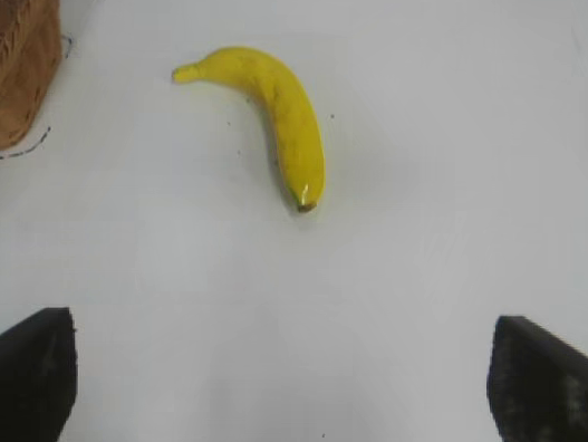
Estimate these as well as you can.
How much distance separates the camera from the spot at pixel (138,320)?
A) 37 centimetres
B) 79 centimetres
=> A
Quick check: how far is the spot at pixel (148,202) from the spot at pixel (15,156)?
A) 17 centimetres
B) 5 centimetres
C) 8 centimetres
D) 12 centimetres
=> D
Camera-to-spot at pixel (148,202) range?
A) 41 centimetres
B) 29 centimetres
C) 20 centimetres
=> A
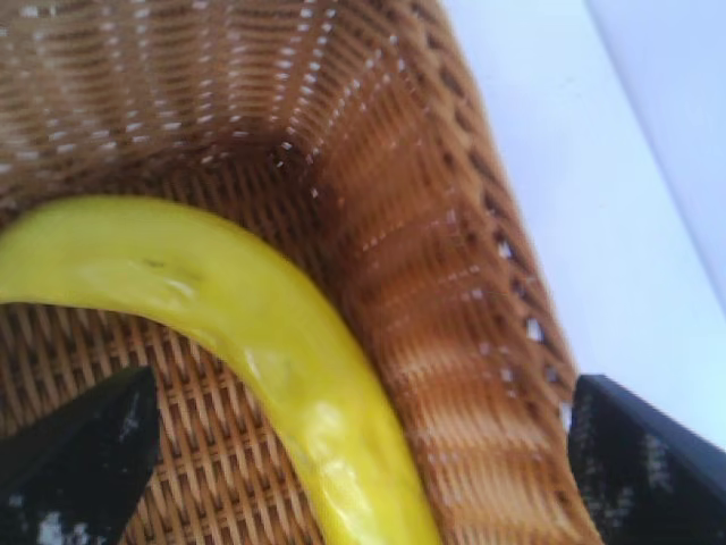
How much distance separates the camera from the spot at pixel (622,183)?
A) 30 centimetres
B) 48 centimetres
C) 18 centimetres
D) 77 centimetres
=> A
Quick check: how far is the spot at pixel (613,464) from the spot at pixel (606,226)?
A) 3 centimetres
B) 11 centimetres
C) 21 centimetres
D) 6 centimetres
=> C
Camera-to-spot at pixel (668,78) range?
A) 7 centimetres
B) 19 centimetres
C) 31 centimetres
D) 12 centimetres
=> C
